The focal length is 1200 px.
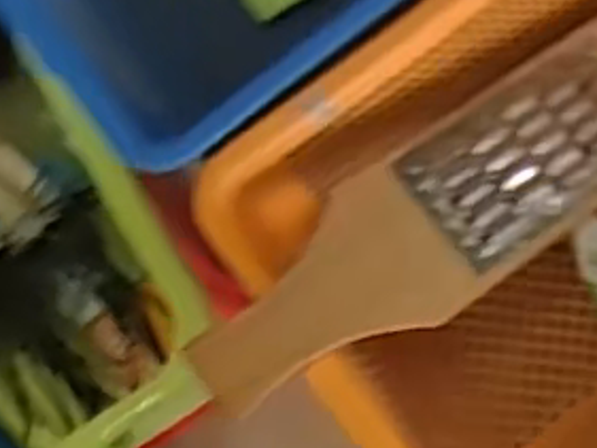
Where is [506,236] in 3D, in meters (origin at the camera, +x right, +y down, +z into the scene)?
(0.116, 0.007, 0.662)

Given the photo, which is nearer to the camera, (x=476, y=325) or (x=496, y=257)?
(x=496, y=257)

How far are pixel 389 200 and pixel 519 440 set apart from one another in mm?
187

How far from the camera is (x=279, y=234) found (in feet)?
2.314

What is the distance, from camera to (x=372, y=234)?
663mm

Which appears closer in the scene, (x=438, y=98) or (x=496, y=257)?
(x=496, y=257)

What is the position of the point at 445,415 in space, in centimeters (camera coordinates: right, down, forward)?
(9.2, 12.0, 74.2)

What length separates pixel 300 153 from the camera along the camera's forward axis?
0.699 m

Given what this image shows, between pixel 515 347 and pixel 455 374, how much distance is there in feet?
0.137

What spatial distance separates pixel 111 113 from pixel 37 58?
0.066m

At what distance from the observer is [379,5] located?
2.298 ft

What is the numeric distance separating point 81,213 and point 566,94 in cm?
63.0

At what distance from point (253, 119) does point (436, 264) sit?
131 mm

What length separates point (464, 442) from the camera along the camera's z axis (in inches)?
29.13

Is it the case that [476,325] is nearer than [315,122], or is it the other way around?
[315,122]

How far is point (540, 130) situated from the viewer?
67.5cm

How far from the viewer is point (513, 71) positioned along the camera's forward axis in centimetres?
71.4

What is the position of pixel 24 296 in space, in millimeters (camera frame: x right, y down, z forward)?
(-264, 71, 1209)

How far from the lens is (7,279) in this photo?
3.968ft

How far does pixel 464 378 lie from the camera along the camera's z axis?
74.4 centimetres

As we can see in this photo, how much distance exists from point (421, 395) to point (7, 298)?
595 mm
